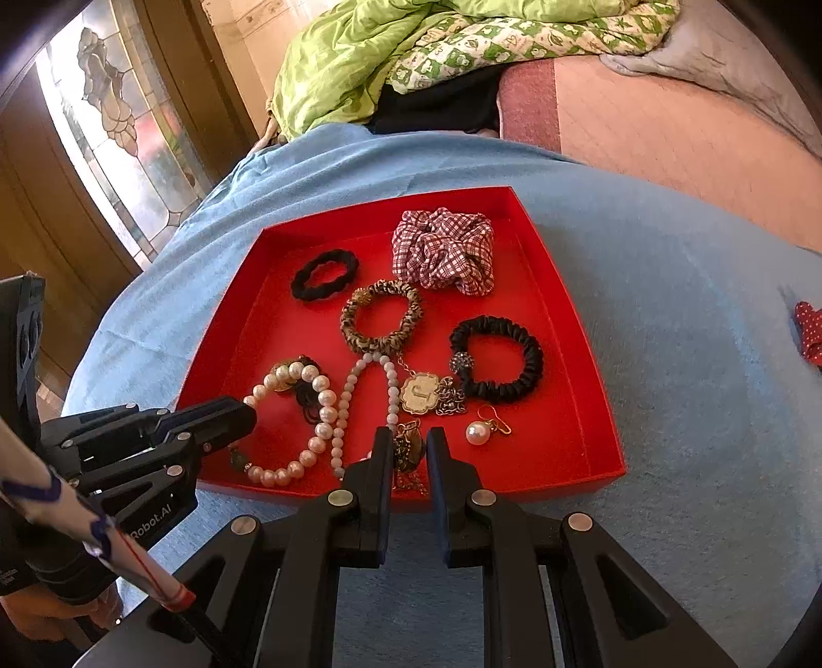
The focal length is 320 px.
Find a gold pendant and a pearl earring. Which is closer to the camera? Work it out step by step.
Gold pendant: at (417, 395), depth ~ 16.7 cm
Pearl earring: at (478, 432), depth ~ 14.4 cm
Compare the depths: 14.4 < 16.7
Closer: pearl earring
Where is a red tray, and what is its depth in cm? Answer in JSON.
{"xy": [563, 444], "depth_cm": 13.8}
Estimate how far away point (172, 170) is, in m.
0.631
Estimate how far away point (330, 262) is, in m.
0.263
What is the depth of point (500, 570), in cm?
5.1
